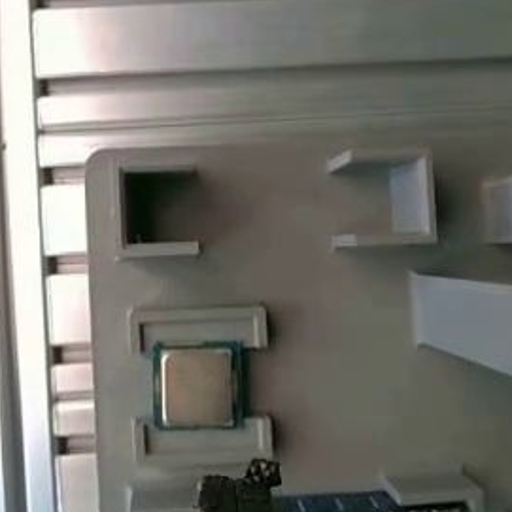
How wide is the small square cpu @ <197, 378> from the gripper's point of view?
3.7 cm.
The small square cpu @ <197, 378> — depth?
31.4 cm.
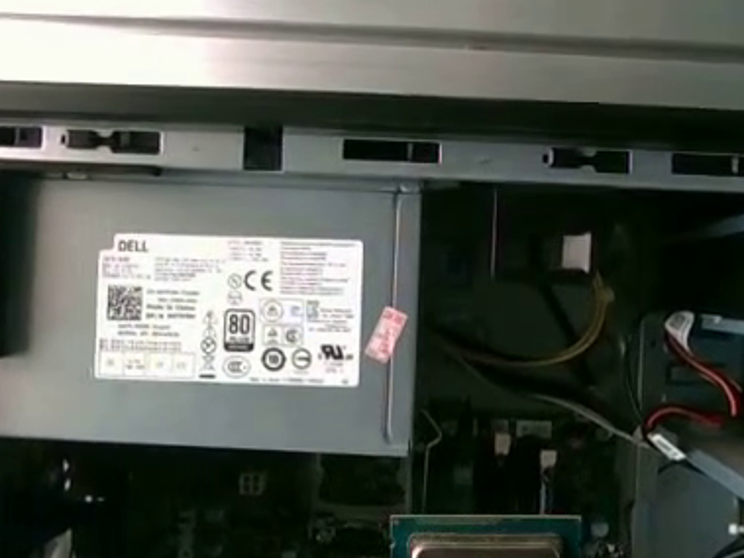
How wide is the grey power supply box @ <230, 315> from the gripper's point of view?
7.6 cm.
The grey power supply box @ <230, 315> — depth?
22.7 cm.
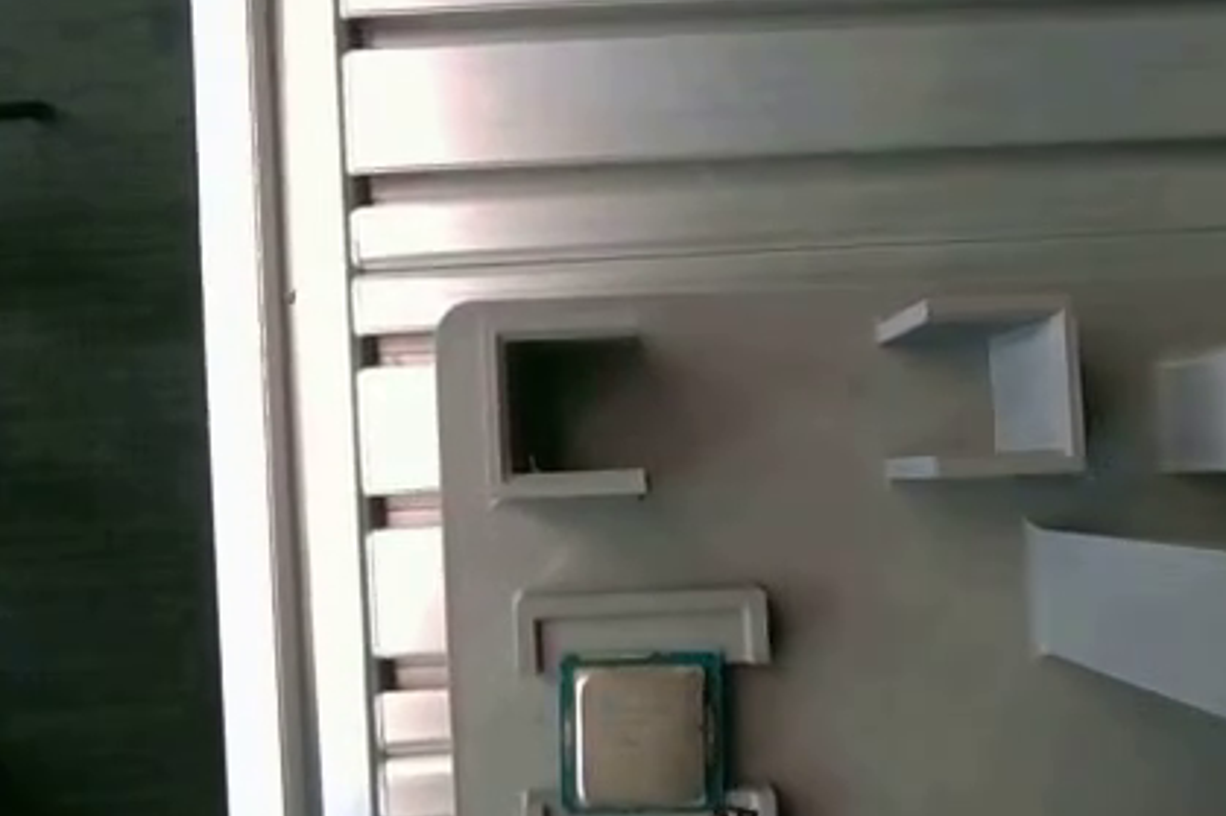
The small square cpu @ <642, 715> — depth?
26.5 cm.
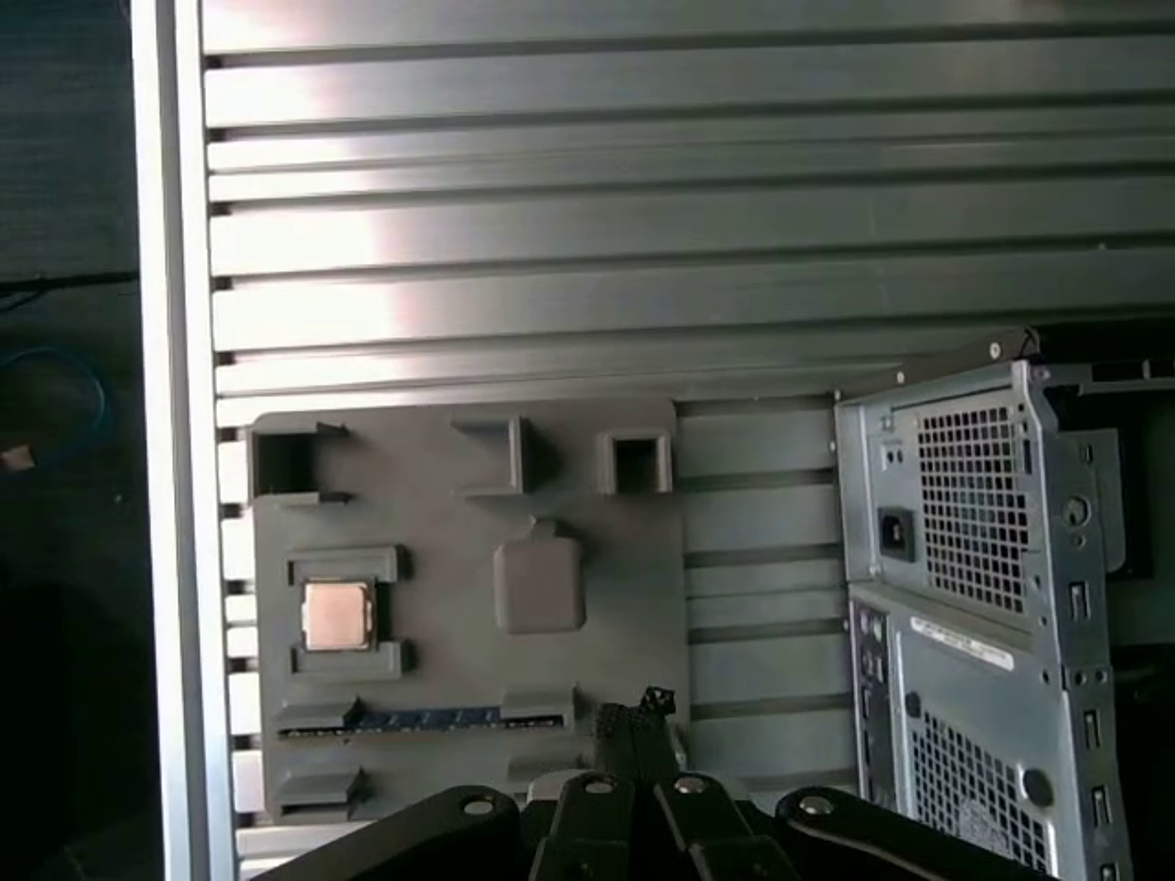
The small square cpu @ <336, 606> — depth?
35.7 cm.
